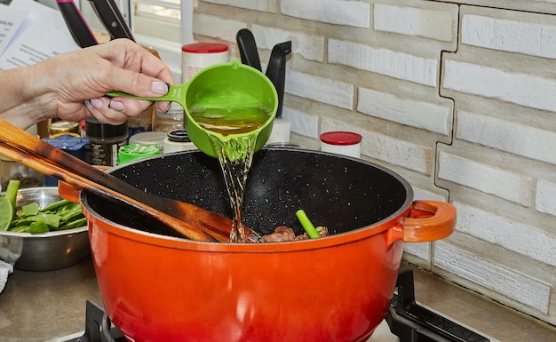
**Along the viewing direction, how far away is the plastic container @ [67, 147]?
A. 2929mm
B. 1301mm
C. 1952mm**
B. 1301mm

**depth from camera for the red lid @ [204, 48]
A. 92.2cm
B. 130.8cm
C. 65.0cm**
B. 130.8cm

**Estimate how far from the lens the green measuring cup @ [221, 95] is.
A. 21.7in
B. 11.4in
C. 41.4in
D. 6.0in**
C. 41.4in

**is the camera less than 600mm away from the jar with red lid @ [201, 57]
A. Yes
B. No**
B. No

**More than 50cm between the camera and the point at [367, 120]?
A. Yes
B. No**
A. Yes

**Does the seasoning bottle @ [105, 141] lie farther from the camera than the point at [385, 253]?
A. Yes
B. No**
A. Yes

